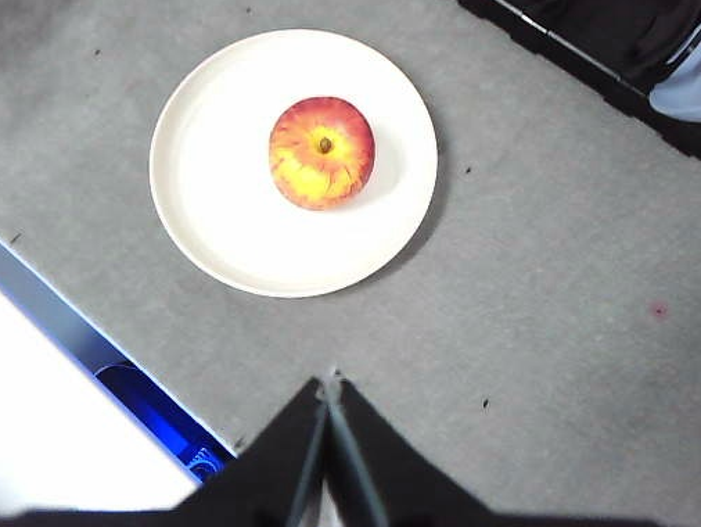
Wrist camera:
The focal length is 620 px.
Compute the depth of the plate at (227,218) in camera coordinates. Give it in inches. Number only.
17.5
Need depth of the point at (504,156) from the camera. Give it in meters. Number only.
0.458
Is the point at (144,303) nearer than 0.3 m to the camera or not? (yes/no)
No
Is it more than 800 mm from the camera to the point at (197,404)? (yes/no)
No
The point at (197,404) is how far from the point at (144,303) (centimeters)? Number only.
8.0
